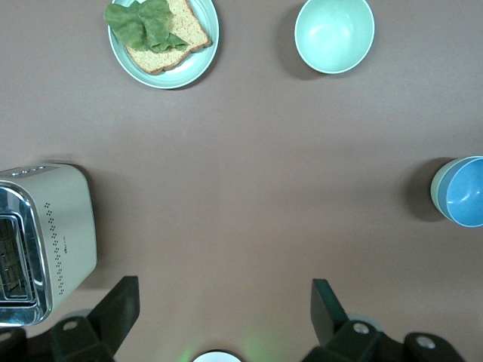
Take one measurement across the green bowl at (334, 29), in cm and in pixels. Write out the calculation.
True size ≈ 13.3 cm
Edges: (295, 36), (373, 36)
Size in pixels = 373 - 295 = 78 px
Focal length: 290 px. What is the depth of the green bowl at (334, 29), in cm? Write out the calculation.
Distance from the camera = focal length · true size / size in pixels = 290 · 13.3 / 78 = 49.4 cm
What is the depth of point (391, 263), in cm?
64.6
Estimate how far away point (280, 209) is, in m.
0.620
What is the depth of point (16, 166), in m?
0.603
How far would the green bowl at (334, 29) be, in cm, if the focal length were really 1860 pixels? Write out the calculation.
Distance from the camera = focal length · true size / size in pixels = 1860 · 13.3 / 78 = 317.2 cm
